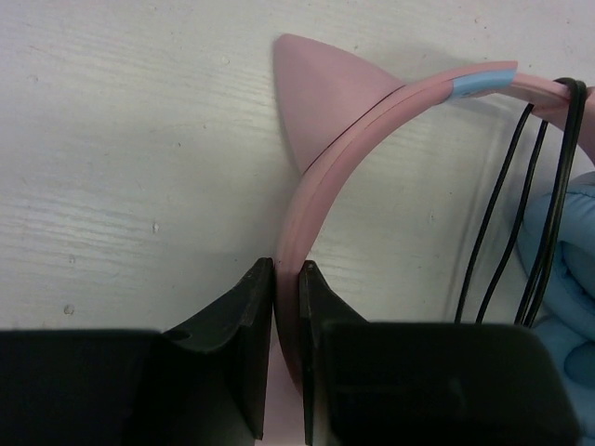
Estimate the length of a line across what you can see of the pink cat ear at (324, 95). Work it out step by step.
Actual span: about 4.2 cm
Endpoints: (277, 41), (350, 125)
Span in the image = sqrt((350 - 277)^2 + (125 - 41)^2) = 111 px
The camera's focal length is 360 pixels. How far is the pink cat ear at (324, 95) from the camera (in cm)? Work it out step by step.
Distance = focal length * actual span / span in the image = 360 * 4.2 / 111 = 13.6 cm
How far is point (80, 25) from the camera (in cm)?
12.1
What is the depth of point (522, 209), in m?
0.168
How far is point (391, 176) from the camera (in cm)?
15.8
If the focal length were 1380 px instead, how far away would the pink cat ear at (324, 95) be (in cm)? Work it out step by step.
Distance = focal length * actual span / span in the image = 1380 * 4.2 / 111 = 52.2 cm
